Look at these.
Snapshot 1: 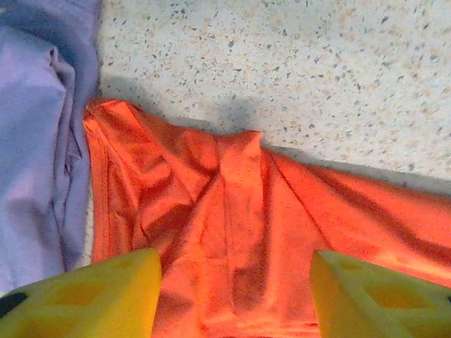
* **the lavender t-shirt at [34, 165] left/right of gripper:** left
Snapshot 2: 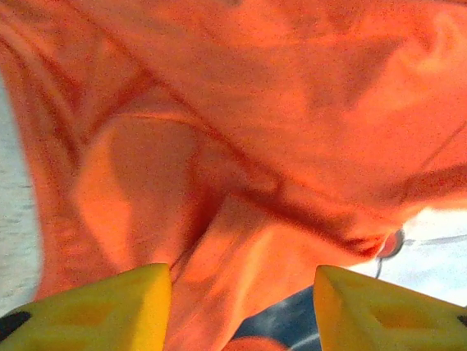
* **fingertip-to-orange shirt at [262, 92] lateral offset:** right by 1 cm
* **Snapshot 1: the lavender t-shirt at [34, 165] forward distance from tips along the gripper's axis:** 9 cm
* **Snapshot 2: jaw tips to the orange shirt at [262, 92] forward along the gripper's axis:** 9 cm
